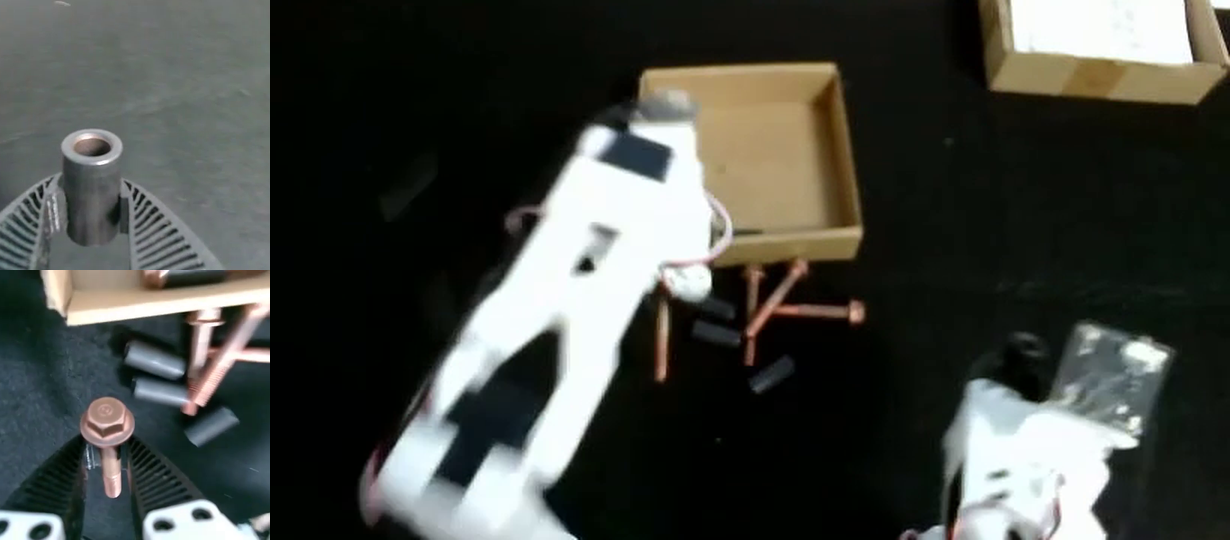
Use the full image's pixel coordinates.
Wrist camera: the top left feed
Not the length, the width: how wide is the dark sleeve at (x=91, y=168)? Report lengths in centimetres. Approximately 2.0 centimetres.
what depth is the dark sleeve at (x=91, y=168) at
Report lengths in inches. About 4.5 inches from the camera.
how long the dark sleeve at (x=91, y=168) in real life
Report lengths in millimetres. Looks like 42 millimetres.
